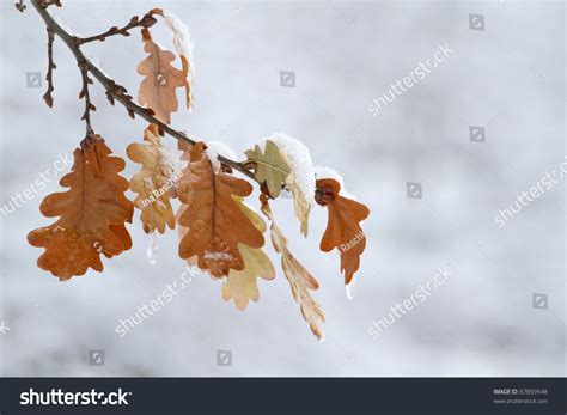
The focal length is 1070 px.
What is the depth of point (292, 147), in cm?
69.2
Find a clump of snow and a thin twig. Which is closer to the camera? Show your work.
Clump of snow: pixel (297, 163), depth ≈ 68.1 cm
Thin twig: pixel (49, 68), depth ≈ 76.2 cm
Depths: 68.1 < 76.2
Answer: clump of snow
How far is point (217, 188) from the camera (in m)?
0.671
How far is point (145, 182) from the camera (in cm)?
74.7
